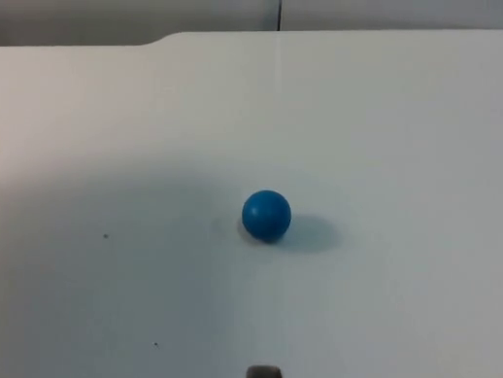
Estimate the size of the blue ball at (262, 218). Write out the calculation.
Actual span ≈ 4.3 cm
Edge pixels: (249, 232), (284, 197)
Span in the image = √((284 - 249)² + (232 - 197)²) = 49 px
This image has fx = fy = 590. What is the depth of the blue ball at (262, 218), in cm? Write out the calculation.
Distance = focal length · actual span / span in the image = 590 · 4.3 / 49 = 51.8 cm
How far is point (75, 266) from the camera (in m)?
0.505
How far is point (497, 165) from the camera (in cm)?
59.6
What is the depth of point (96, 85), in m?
0.670
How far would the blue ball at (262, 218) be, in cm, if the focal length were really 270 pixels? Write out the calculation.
Distance = focal length · actual span / span in the image = 270 · 4.3 / 49 = 23.7 cm
